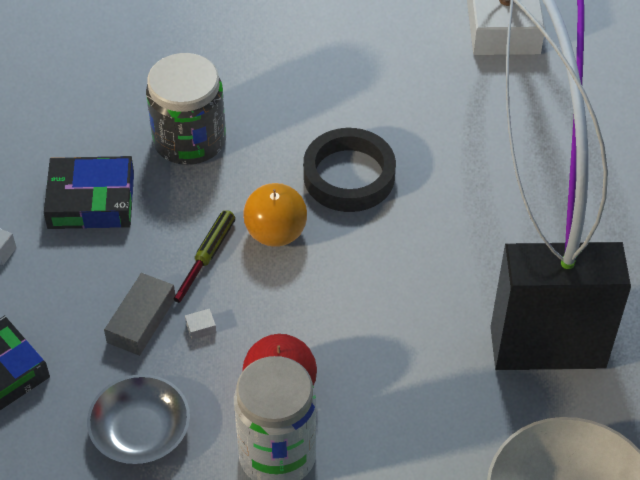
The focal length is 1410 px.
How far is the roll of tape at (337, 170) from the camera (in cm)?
154.8
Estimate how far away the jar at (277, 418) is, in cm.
126.9
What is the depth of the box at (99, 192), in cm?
150.8
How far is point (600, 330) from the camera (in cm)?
135.9
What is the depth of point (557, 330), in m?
1.358
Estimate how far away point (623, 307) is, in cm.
132.9
